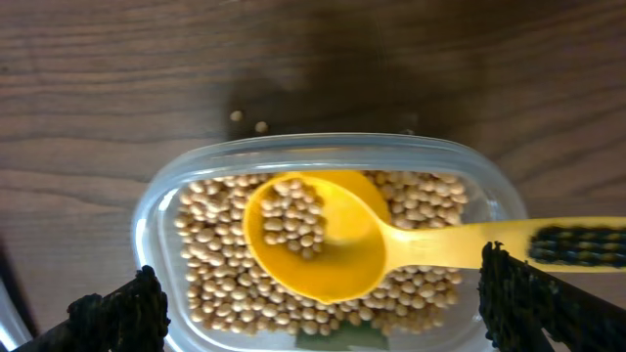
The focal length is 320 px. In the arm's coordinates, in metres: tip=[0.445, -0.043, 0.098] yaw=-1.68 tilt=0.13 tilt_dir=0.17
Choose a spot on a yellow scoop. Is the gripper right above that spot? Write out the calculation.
Yellow scoop: at (370, 247)
Spot straight below the gripper: (315, 207)
Offset right in the image ≈ 0.025 m
Offset up in the image ≈ -0.013 m
Image right, in the arm's axes = (cos(yaw), sin(yaw)) = (cos(-1.68), sin(-1.68)) = (-0.109, -0.994)
Image up, in the arm's axes = (-sin(yaw), cos(yaw)) = (0.994, -0.109)
Move = offset right * image right + offset up * image up = 0.025 * (-0.109, -0.994) + (-0.013) * (0.994, -0.109) = (-0.016, -0.023) m
Target = tip + move = (0.445, -0.043) + (-0.016, -0.023) = (0.429, -0.066) m
Distance to move = sqrt((-0.016)^2 + (-0.023)^2) = 0.028 m
Lined up (within 0.02 m)? 0.028 >= 0.02, so no
